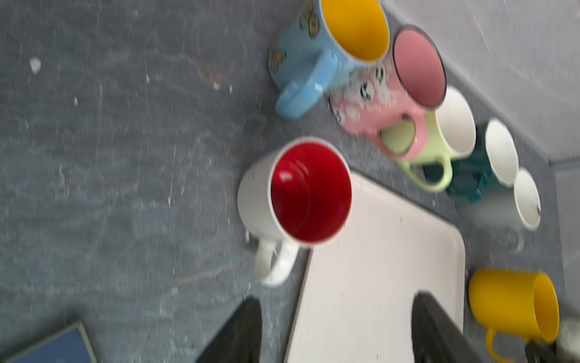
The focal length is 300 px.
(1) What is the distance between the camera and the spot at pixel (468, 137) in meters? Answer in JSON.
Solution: {"answer_m": 0.346}
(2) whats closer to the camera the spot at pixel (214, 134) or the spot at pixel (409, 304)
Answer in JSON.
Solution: {"answer": "spot at pixel (214, 134)"}
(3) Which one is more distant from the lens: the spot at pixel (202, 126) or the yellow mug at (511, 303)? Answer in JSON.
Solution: {"answer": "yellow mug at (511, 303)"}
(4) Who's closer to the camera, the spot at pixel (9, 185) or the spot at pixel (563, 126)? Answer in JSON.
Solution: {"answer": "spot at pixel (9, 185)"}
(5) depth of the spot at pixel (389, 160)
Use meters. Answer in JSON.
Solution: {"answer_m": 0.408}
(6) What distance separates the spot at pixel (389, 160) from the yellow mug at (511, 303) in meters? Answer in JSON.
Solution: {"answer_m": 0.249}
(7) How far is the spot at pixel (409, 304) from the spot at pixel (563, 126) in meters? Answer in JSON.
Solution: {"answer_m": 0.606}
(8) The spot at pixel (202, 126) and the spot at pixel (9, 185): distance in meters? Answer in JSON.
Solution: {"answer_m": 0.132}
